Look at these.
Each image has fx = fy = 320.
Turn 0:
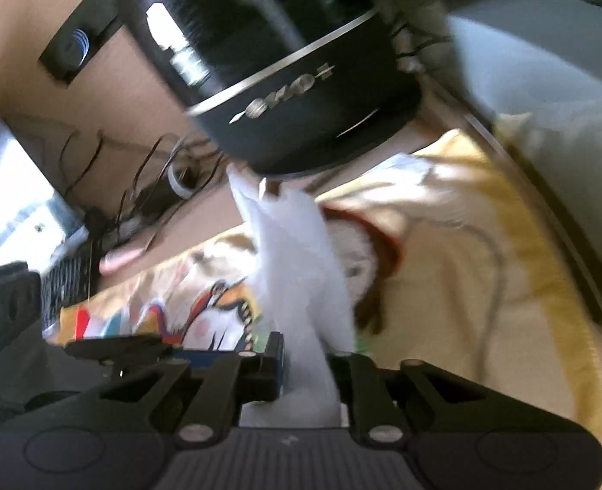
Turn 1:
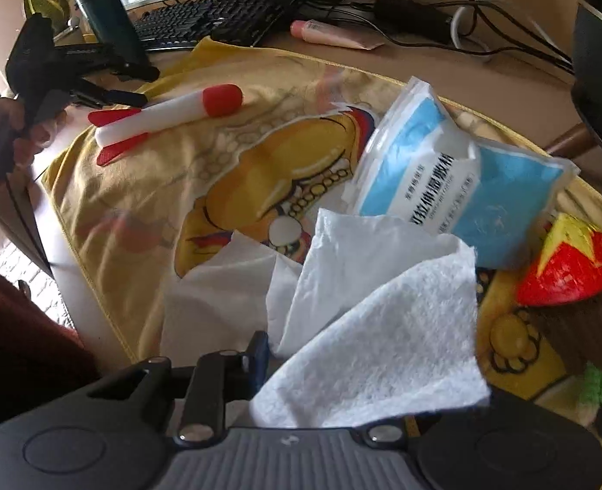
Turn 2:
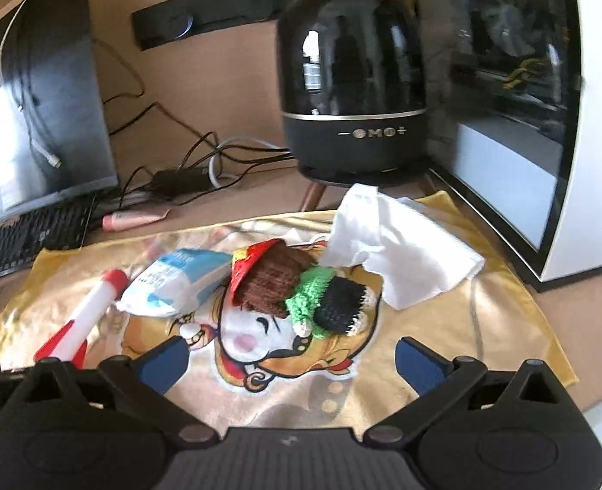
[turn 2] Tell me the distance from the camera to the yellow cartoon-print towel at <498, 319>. That's 0.251 m.
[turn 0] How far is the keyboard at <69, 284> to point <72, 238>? They're about 0.123 m apart.
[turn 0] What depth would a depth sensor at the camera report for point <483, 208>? Point <483, 208> sits about 0.207 m away.
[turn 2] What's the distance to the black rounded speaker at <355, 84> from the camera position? 0.333 m from the camera.
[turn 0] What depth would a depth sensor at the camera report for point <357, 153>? That's 0.238 m.
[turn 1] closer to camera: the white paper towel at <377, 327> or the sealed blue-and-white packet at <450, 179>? The white paper towel, it seems.
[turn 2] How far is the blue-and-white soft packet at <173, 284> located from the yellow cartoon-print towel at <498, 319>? Best guess: 0.305 m.
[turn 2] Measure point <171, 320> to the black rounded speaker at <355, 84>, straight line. Best guess: 0.325 m.
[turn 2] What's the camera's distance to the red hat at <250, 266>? Around 0.262 m.
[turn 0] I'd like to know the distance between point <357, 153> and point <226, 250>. approx 0.171 m
